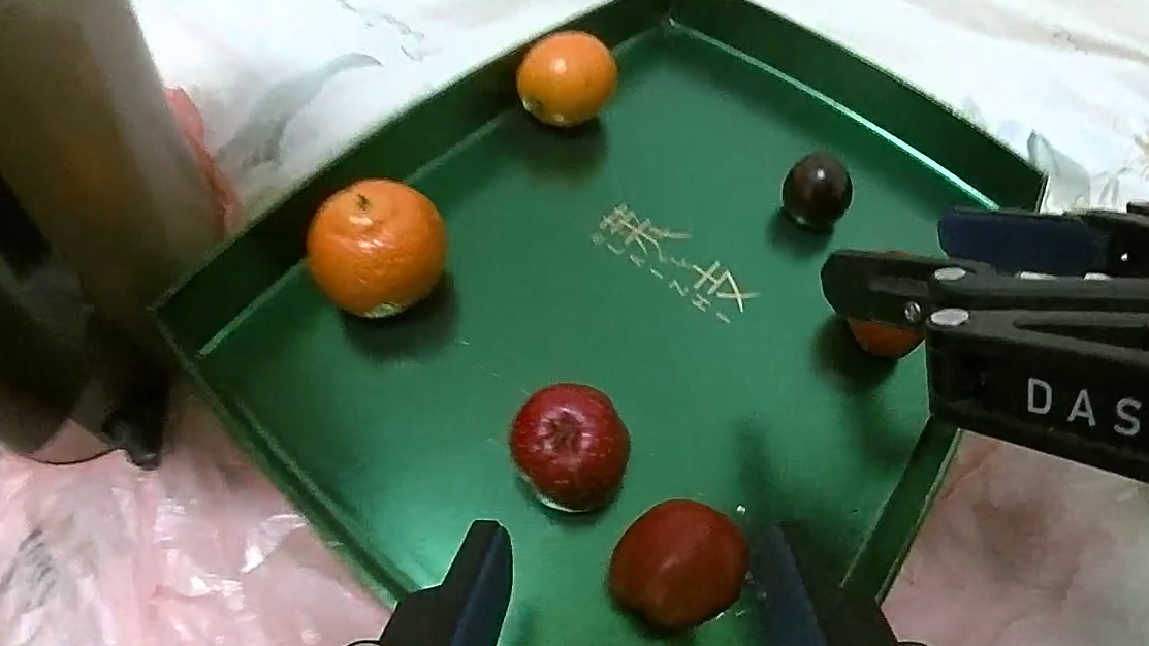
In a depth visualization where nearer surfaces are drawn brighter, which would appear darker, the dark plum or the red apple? the dark plum
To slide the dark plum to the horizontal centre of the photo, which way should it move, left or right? left
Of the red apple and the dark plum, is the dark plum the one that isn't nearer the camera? yes
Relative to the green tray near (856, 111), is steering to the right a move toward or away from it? toward
